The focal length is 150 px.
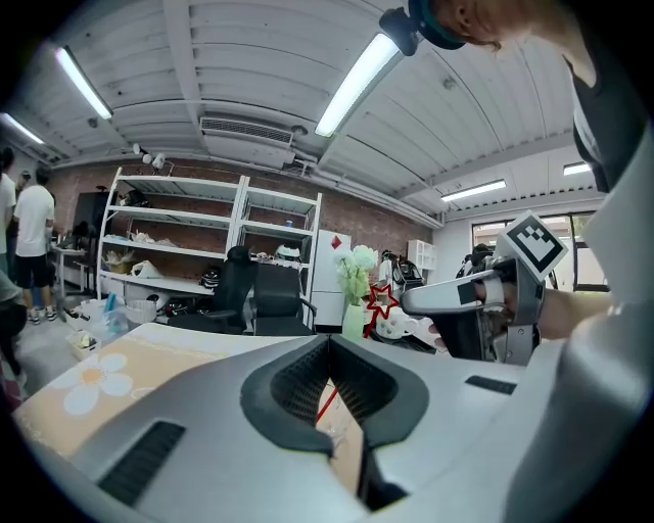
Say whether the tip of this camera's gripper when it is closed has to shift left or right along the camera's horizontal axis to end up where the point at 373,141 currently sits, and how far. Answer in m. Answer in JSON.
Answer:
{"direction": "right", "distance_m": 0.645}

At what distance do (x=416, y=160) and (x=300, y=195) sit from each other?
1.995 meters

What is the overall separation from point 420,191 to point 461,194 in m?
0.765

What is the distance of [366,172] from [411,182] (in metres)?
0.929

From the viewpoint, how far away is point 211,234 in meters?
1.911

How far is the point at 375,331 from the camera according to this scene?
1.570ft

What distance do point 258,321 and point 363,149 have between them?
2.621m

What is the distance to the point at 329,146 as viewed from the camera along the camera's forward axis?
1.847 metres

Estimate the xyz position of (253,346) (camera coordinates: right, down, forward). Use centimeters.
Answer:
(-19.2, 22.6, 35.1)

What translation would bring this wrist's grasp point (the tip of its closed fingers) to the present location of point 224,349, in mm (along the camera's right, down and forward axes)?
(-260, 165, 195)

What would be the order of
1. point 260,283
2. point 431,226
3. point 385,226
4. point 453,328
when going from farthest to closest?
point 431,226, point 385,226, point 260,283, point 453,328

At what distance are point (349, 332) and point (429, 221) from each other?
410.0cm

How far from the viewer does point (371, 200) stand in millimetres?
2897

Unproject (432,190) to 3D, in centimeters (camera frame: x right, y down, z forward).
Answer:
(217.2, -145.2, 265.4)

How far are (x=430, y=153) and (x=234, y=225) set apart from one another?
283.8 cm

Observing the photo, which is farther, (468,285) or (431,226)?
(431,226)

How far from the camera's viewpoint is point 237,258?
126.7cm

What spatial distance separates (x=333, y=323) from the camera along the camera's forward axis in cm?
210.0

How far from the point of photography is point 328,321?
206.7 cm

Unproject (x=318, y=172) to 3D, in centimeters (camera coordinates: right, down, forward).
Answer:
(-14.1, -139.5, 222.1)

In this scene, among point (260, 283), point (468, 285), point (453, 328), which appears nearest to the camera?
point (468, 285)

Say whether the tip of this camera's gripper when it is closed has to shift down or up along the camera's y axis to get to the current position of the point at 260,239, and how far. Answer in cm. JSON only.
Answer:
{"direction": "up", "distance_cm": 37.1}

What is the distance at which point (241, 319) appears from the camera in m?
1.073

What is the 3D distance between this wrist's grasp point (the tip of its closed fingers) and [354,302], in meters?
0.310

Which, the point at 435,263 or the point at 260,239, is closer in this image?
the point at 260,239

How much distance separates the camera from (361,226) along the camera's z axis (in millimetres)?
2988

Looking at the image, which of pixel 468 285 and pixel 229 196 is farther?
pixel 229 196
